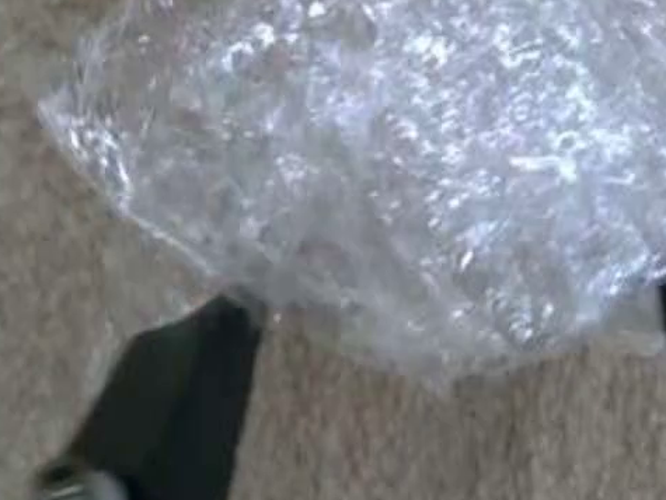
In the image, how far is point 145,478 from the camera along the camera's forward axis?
0.081 meters

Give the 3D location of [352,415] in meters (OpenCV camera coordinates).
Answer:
(0.005, 0.027, 0.149)

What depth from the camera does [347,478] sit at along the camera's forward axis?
0.148 meters

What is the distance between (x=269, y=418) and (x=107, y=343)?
3.5 cm

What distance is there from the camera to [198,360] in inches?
3.89

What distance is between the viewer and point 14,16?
0.152m

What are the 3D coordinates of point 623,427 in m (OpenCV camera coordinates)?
(0.069, 0.031, 0.154)

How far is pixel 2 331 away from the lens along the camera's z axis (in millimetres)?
146

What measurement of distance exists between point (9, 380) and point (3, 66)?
0.048 m

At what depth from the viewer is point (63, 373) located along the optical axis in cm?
14.6

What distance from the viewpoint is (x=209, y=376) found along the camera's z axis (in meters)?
0.102

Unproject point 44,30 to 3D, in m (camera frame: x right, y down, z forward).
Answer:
(-0.059, -0.034, 0.152)

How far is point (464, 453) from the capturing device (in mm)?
150

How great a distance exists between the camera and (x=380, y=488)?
0.487 ft
